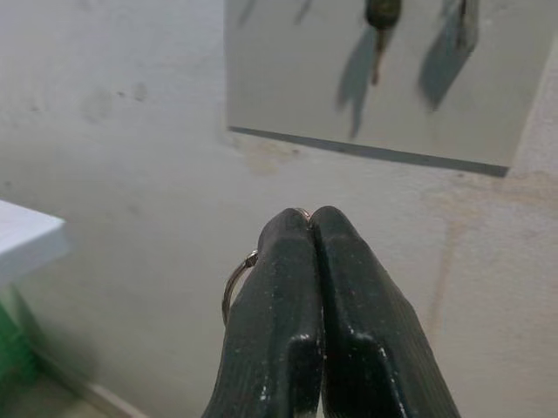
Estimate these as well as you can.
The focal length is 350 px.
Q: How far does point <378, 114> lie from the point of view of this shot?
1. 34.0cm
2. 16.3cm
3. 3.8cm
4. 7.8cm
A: 1
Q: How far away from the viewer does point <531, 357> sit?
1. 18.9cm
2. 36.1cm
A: 2
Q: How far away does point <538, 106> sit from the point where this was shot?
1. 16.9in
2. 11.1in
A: 2
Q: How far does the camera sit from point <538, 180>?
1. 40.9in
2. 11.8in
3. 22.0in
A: 2
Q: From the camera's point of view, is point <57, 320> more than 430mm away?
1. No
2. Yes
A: 2
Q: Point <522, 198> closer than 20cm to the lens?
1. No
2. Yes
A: 1
